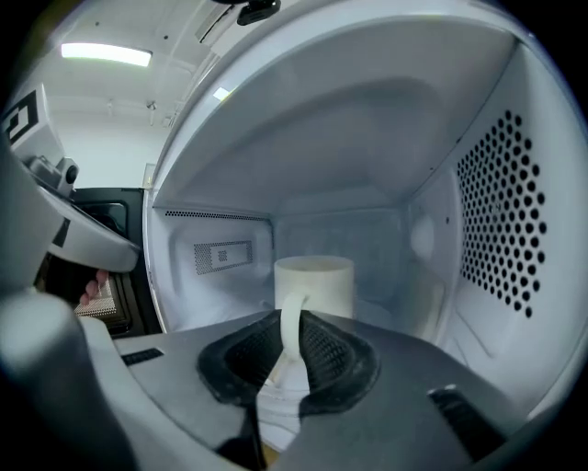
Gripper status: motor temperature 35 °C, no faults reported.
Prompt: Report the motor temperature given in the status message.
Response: The motor temperature is 35 °C.

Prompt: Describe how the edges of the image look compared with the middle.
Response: The edges are curved by wide-angle distortion and darken to black in the corners.

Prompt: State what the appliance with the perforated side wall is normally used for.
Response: Heating food and drinks.

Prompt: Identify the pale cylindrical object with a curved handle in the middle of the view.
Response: It is a white mug.

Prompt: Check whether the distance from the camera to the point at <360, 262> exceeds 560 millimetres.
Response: no

